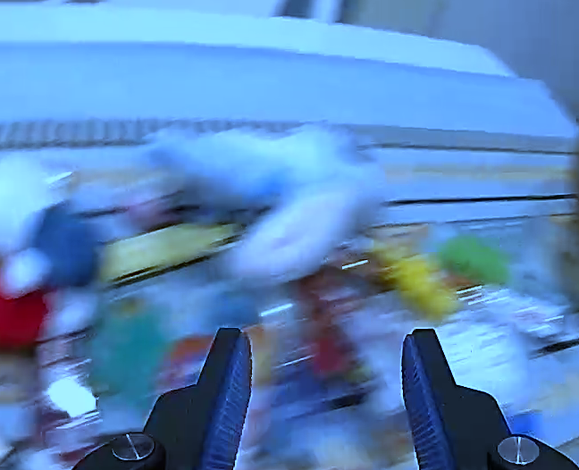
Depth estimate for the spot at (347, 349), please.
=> about 22.1 cm
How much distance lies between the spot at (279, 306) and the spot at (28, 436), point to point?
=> about 11.8 cm
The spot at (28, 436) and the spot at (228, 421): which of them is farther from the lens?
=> the spot at (28, 436)
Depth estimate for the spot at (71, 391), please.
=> about 20.5 cm
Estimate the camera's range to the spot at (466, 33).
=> about 202.0 cm
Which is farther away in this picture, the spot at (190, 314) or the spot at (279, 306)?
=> the spot at (190, 314)
